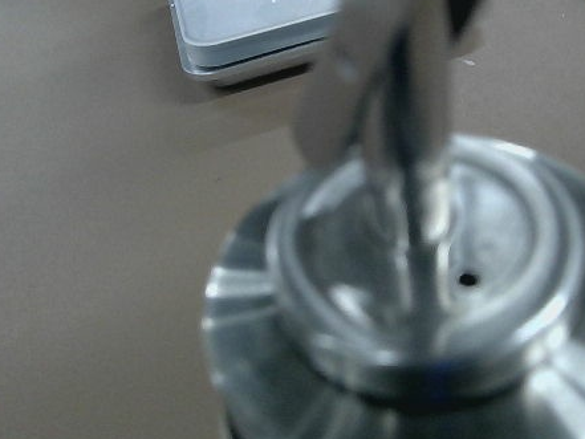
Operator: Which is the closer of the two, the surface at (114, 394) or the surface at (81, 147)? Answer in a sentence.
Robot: The surface at (114, 394) and the surface at (81, 147) differ in depth, and the closer of them is the surface at (114, 394).
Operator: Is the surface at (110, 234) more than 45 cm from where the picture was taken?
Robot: No
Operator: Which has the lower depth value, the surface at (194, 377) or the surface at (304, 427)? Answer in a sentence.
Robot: Looking at the surface at (194, 377) and the surface at (304, 427), what sits nearer the lens is the surface at (304, 427).
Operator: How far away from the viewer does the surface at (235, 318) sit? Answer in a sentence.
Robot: Measured from the camera, the surface at (235, 318) is 16.8 cm away.
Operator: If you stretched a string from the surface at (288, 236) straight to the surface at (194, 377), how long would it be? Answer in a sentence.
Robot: The distance separating the surface at (288, 236) and the surface at (194, 377) is roughly 12.0 cm.
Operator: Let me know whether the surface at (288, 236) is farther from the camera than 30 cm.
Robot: No
